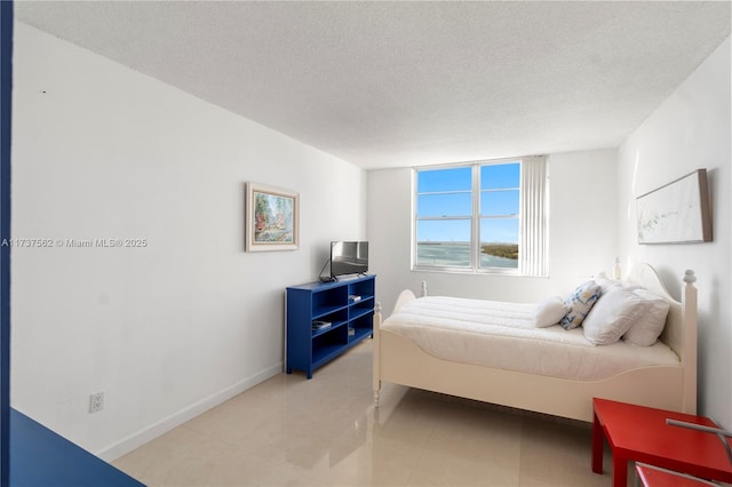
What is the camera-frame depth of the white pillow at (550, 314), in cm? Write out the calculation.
Opposite edges: (534, 312), (567, 312)
Actual span across the view ≈ 24.8 cm
Span in pixels = 567 - 534 = 33 px
Focal length ≈ 350 px
Distance from the camera = focal length × actual span / span in pixels = 350 × 24.8 / 33 = 263.0 cm
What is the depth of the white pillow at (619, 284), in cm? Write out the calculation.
Opposite edges: (594, 278), (636, 290)
Actual span across the view ≈ 33.3 cm
Span in pixels = √((636 - 594)² + (290 - 278)²) = 44 px
Distance from the camera = focal length × actual span / span in pixels = 350 × 33.3 / 44 = 264.9 cm
